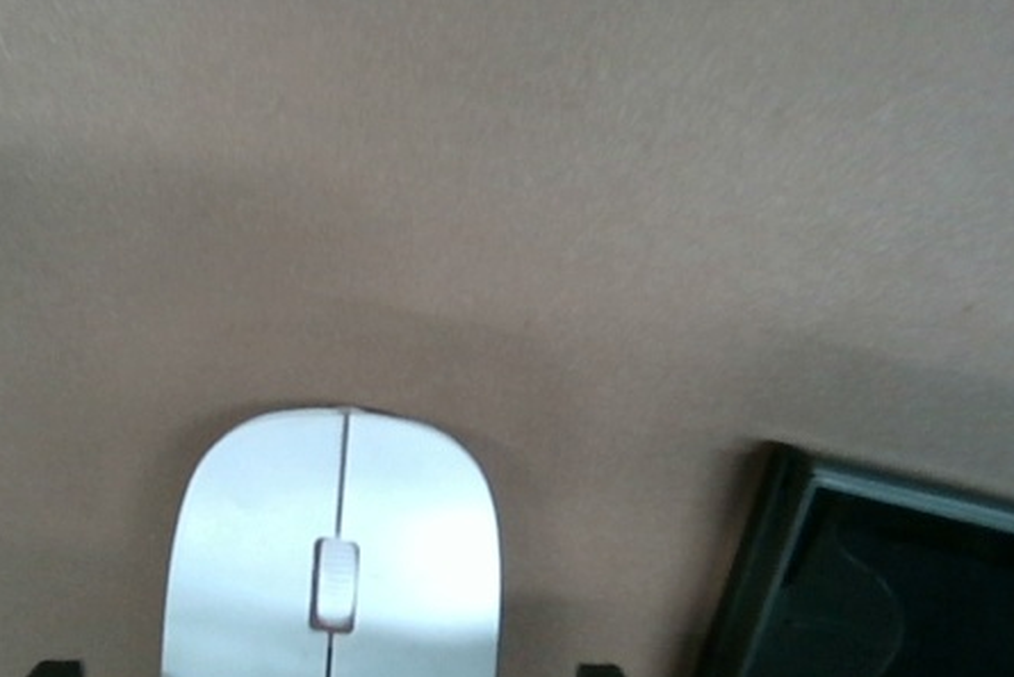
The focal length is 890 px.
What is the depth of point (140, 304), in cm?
15.5
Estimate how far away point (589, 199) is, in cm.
15.0
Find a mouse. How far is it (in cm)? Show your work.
Location: (329, 641)
Endpoints: (161, 661), (496, 674)
Size in the image = sqrt((496 - 161)**2 + (674 - 661)**2) = 335 px
True size ~ 5.5 cm
Depth = focal length * true size / size in the image = 890 * 5.5 / 335 = 14.6 cm
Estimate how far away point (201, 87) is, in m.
0.148
